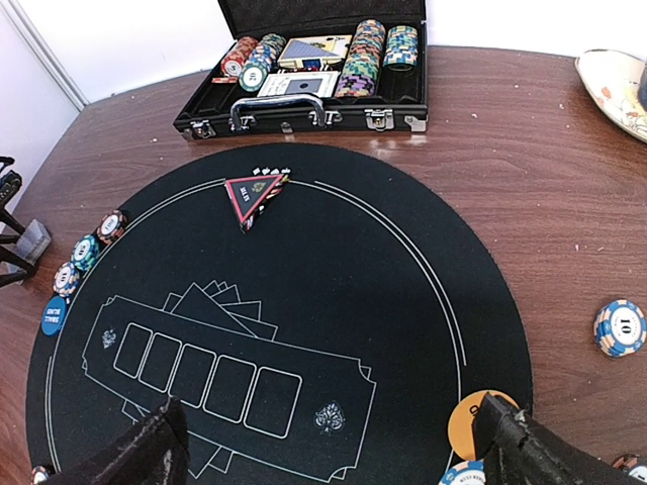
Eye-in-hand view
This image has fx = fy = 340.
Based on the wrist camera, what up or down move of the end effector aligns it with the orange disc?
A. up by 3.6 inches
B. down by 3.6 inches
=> B. down by 3.6 inches
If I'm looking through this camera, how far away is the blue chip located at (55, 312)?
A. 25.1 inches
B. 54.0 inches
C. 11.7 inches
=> C. 11.7 inches
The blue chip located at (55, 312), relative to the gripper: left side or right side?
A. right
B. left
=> B. left
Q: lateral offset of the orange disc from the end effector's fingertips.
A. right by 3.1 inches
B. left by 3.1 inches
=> A. right by 3.1 inches
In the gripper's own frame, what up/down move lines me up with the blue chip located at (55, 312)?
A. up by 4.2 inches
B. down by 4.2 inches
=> B. down by 4.2 inches
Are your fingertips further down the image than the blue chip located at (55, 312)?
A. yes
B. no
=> A. yes
